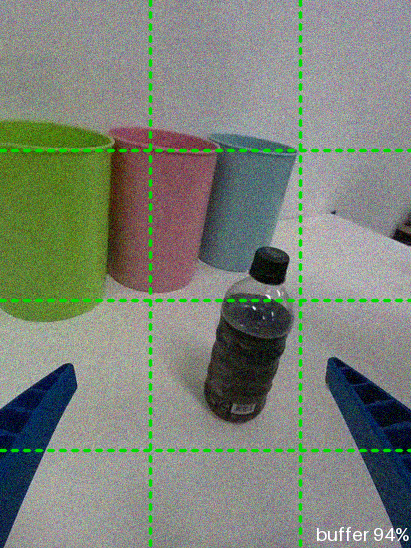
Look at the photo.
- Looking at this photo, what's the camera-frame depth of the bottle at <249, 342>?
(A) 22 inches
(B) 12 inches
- B
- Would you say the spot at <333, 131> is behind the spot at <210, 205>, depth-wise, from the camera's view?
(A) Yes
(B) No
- A
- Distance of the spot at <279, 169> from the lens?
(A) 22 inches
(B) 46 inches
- A
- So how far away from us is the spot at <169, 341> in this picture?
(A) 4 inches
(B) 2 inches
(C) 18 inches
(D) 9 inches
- C
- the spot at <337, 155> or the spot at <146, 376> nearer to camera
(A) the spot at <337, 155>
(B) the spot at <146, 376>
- B
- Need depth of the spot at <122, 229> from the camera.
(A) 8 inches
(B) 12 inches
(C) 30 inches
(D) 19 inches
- D
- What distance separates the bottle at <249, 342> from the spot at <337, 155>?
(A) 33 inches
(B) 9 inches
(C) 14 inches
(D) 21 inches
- A
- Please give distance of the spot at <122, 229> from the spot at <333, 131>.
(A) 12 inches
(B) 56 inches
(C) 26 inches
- C
